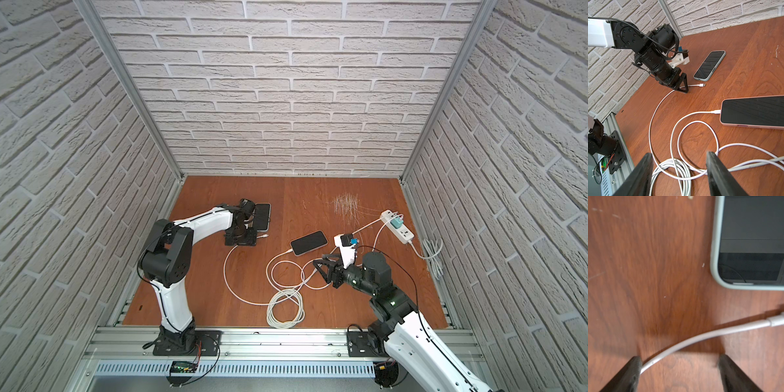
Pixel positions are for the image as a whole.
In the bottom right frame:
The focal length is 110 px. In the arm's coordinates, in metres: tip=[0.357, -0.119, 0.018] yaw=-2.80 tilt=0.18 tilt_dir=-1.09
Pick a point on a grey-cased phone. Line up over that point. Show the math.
Grey-cased phone: at (764, 238)
Spot straight below the gripper: (681, 356)
Gap right in the picture ≈ 0.046 m
Gap up in the picture ≈ 0.085 m
Picture right, in the arm's axes = (cos(yaw), sin(yaw)) = (cos(-2.80), sin(-2.80)) = (-0.942, -0.335)
Picture up, in the arm's axes = (-sin(yaw), cos(yaw)) = (0.335, -0.942)
Move = gap right × picture right + gap up × picture up = 0.046 × (-0.942, -0.335) + 0.085 × (0.335, -0.942) = (-0.015, -0.095) m
New position = tip + move = (0.357, -0.119) + (-0.015, -0.095) = (0.342, -0.214) m
Length of the move = √((-0.015)² + (-0.095)²) = 0.096 m
Lined up before moving (within 0.02 m)? 0.096 ≥ 0.02, so no
